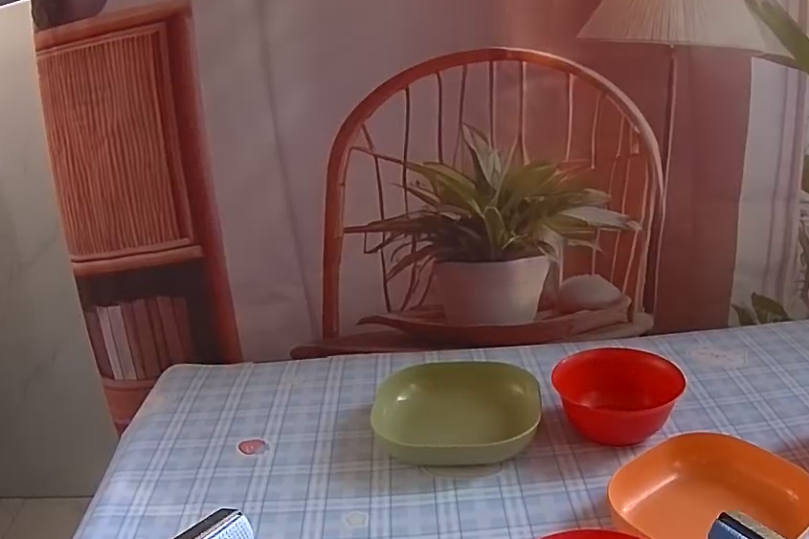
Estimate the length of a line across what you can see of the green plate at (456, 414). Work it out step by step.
Physical size ≈ 15.0 cm
Opposite edges: (370, 414), (542, 414)
Size in the image = 542 - 370 = 172 px
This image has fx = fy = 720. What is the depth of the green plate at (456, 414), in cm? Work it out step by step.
Depth = focal length × physical size / size in the image = 720 × 15.0 / 172 = 62.8 cm
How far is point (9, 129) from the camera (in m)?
1.01
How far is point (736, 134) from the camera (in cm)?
82.6
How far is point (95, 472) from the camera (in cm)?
133.9
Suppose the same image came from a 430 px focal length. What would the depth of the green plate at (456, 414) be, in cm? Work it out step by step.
Depth = focal length × physical size / size in the image = 430 × 15.0 / 172 = 37.5 cm
